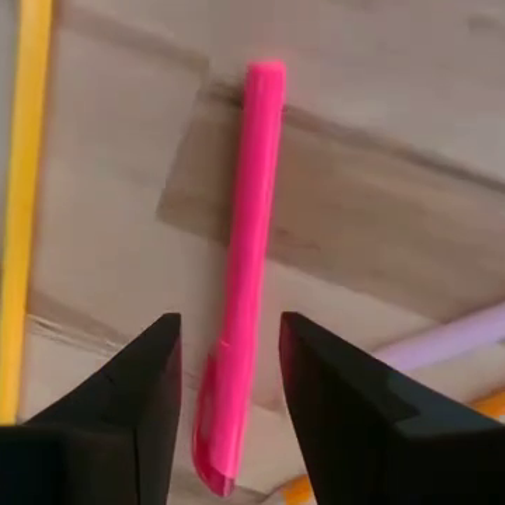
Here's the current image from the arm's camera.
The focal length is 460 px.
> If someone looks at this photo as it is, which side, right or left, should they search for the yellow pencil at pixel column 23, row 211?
Left
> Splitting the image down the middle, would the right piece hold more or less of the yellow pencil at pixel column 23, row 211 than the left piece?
Less
